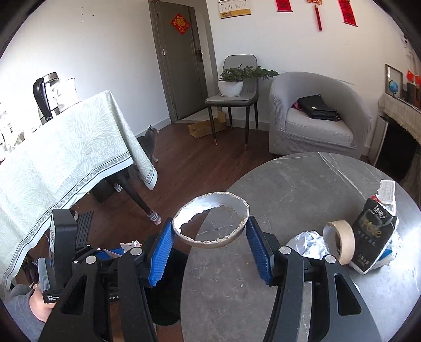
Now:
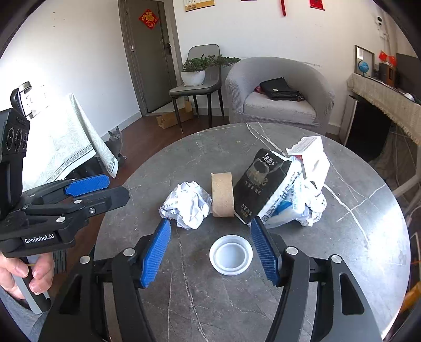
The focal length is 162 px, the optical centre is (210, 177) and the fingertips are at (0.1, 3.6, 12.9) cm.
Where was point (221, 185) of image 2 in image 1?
[346, 238]
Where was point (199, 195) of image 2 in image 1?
[325, 247]
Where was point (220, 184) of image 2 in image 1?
[344, 235]
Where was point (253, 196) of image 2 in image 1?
[367, 246]
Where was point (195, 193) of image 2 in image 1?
[321, 245]
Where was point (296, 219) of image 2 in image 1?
[389, 262]
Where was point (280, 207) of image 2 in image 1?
[383, 254]
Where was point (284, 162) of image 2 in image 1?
[393, 217]
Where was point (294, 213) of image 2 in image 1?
[391, 258]
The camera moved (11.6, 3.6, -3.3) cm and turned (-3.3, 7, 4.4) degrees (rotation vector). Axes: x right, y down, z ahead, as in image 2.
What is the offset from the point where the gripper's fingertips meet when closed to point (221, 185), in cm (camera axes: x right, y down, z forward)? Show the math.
Match in image 1: (346, 238)
Lens distortion: too large to triangulate
Depth ≈ 16.2 cm
Right of the camera = (x − centre x) × depth / focal length = (221 − 210) × 16.2 / 162 = 1.1 cm
Down from the camera = (y − centre y) × depth / focal length = (185 − 177) × 16.2 / 162 = 0.8 cm
From the fingertips = (right, down, depth) − fingertips = (1.1, 0.8, 16.2) − (0.1, 3.6, 12.9) = (1.0, -2.8, 3.3) cm
Would the fingertips close on that exact spot? no
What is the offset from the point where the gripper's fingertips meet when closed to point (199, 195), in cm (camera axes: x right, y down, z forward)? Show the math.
Match in image 1: (325, 247)
Lens distortion: too large to triangulate
Depth ≈ 17.1 cm
Right of the camera = (x − centre x) × depth / focal length = (199 − 210) × 17.1 / 162 = -1.2 cm
Down from the camera = (y − centre y) × depth / focal length = (195 − 177) × 17.1 / 162 = 1.9 cm
From the fingertips = (right, down, depth) − fingertips = (-1.2, 1.9, 17.1) − (0.1, 3.6, 12.9) = (-1.3, -1.7, 4.2) cm
Would the fingertips close on that exact spot? no
